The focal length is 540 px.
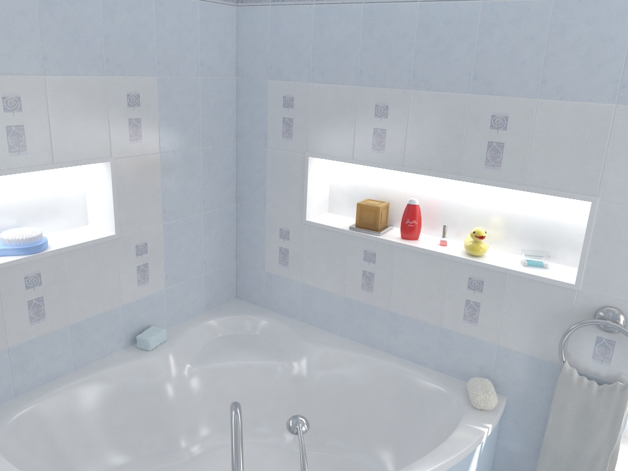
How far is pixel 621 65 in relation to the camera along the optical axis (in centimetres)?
180

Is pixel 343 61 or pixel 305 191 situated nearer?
pixel 343 61

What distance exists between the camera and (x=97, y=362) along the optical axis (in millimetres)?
2405

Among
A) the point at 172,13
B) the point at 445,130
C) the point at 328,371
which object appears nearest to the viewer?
the point at 445,130

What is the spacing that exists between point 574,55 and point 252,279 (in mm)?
1892

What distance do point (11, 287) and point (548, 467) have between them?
221 cm

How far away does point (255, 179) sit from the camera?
284 centimetres

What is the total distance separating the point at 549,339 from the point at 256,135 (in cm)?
165

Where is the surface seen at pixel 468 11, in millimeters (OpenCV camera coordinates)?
(579, -841, 2040)

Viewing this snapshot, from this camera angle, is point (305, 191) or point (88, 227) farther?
point (305, 191)

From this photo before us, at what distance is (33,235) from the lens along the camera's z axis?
209 centimetres

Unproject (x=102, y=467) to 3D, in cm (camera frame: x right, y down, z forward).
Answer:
(-89, 97, 228)

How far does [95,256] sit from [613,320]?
205 centimetres

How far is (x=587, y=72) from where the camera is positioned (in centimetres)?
186

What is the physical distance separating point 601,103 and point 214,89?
169 cm

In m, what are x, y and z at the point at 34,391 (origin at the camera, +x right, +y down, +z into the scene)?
(-1.12, 0.63, 2.18)

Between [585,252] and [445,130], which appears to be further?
[445,130]

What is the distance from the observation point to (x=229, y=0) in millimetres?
2615

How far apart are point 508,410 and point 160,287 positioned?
1.67 meters

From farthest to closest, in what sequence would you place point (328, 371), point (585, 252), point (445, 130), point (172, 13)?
point (328, 371), point (172, 13), point (445, 130), point (585, 252)

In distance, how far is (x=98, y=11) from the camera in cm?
208

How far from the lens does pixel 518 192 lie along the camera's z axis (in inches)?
89.3

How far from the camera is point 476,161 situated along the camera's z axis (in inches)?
84.6
